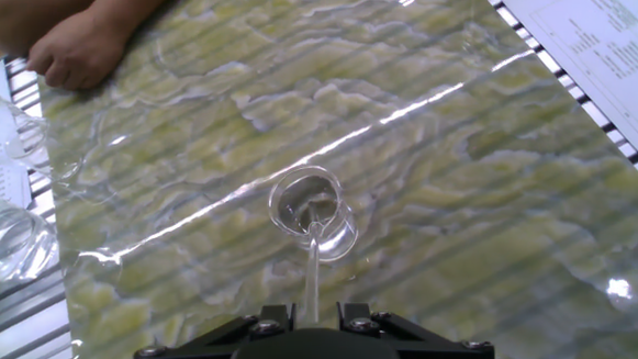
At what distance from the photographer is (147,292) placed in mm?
552

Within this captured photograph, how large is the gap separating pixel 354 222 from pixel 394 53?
8.76 inches

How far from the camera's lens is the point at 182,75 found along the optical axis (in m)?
0.681

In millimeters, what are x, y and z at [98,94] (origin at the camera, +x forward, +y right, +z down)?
(706, -312, -119)

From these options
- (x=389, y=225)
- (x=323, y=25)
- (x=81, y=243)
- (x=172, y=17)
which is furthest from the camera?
(x=172, y=17)

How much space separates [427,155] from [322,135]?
125mm

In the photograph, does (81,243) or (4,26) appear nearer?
(81,243)

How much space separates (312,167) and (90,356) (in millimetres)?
312

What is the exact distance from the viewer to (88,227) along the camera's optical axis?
0.612 m

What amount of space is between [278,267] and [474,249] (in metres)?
0.200

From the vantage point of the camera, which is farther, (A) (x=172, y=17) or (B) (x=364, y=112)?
(A) (x=172, y=17)

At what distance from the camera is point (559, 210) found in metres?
0.473

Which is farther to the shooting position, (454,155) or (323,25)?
(323,25)

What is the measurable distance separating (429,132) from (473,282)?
0.559ft

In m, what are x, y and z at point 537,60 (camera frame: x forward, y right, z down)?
(0.548, 0.242, -0.131)

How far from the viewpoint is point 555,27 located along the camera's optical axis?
56.1 cm

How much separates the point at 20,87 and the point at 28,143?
0.117 metres

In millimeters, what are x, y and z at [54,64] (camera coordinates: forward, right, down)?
(675, -357, -156)

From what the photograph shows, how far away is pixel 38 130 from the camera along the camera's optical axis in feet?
2.311

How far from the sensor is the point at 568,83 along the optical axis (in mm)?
528

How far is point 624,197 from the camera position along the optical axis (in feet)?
1.521

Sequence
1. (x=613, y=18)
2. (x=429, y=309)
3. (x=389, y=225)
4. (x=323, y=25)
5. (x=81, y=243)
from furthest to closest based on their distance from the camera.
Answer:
(x=323, y=25)
(x=81, y=243)
(x=613, y=18)
(x=389, y=225)
(x=429, y=309)

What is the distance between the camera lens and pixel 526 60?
0.552 m
